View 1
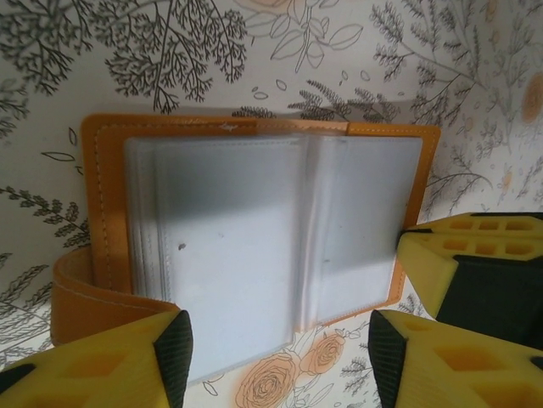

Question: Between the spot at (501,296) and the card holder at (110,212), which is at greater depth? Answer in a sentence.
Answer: Seen from the camera, of the spot at (501,296) and the card holder at (110,212) the further one is the spot at (501,296).

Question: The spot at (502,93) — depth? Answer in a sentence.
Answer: From the lens, the spot at (502,93) is about 0.232 m away.

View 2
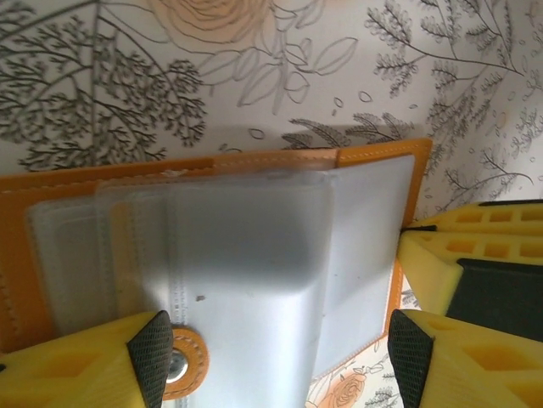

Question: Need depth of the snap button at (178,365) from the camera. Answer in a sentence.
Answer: Relative to the camera, the snap button at (178,365) sits at a depth of 0.097 m.

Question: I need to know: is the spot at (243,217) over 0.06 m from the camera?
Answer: Yes

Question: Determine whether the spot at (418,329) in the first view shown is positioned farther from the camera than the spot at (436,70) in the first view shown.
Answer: No

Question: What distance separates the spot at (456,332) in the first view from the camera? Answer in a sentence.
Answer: The spot at (456,332) in the first view is at a depth of 0.073 m.

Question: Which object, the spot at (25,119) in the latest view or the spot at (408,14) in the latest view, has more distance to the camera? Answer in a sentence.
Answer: In terms of distance to the camera, between the spot at (25,119) in the latest view and the spot at (408,14) in the latest view the larger belongs to the spot at (408,14) in the latest view.

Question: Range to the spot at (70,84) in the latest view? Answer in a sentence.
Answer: The spot at (70,84) in the latest view appears at a camera distance of 0.077 m.

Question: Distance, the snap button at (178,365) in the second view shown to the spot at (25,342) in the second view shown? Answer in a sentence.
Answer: A string stretched from the snap button at (178,365) in the second view shown to the spot at (25,342) in the second view shown would measure 0.040 m.

